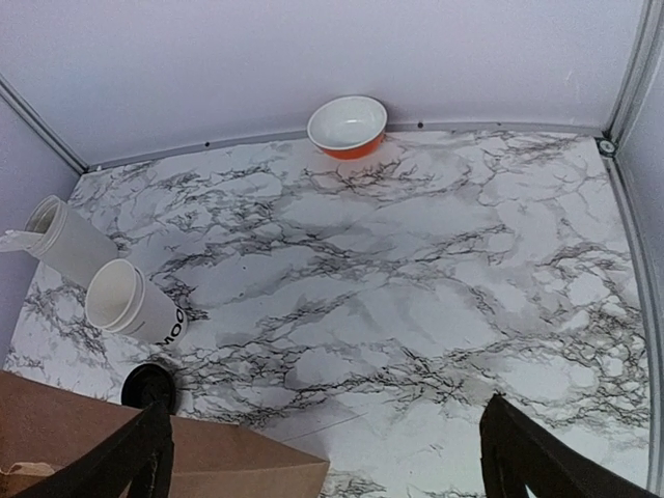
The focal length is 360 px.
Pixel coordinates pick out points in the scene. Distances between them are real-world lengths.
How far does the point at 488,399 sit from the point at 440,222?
22.4 cm

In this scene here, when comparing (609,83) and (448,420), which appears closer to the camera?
(448,420)

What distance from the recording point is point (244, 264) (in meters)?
0.488

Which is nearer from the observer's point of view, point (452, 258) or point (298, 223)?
point (452, 258)

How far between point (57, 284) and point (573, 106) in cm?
100.0

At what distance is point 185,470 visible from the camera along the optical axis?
0.482 feet

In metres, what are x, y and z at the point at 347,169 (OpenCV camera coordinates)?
(0.035, -0.113, 0.524)

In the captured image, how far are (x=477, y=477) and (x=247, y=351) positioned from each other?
0.989 feet

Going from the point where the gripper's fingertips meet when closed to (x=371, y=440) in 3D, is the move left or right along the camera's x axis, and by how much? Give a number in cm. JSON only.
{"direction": "right", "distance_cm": 5.0}

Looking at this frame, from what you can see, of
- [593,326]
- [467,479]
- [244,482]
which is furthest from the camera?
[593,326]

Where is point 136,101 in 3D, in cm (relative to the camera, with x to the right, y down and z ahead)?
(-36.5, -28.2, 59.5)

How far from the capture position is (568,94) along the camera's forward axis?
42.4 cm

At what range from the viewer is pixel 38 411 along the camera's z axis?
12.5cm

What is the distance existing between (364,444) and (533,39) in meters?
0.543

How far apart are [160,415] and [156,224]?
22.16 inches

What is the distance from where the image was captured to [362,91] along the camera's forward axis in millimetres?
518

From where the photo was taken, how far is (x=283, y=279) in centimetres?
45.9

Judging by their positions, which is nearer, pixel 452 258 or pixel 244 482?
pixel 244 482

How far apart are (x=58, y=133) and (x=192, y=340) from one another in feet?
2.242

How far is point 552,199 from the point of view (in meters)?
0.409

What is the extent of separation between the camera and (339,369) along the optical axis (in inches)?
15.04

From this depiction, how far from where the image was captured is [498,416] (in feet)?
0.276

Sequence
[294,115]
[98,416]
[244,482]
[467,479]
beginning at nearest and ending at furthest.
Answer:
[98,416], [244,482], [467,479], [294,115]

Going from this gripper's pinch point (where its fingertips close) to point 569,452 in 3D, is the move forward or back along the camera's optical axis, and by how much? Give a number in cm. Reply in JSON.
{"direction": "back", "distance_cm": 3.5}

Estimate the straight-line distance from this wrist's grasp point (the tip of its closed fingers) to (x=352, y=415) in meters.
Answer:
0.291

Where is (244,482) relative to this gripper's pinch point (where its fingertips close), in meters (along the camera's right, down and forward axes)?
(-0.051, 0.097, 0.094)

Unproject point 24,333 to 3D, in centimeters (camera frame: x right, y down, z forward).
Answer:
(-63.7, 18.7, 56.2)
